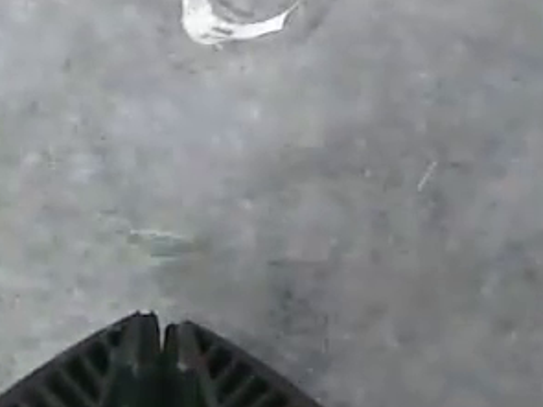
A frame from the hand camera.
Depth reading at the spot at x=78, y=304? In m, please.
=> 0.140 meters.
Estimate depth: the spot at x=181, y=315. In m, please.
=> 0.139 meters.
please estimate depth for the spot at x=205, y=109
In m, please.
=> 0.145 meters.
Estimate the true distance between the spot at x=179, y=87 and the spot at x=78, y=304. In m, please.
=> 0.042 meters.
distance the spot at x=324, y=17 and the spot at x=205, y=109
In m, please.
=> 0.027 meters.
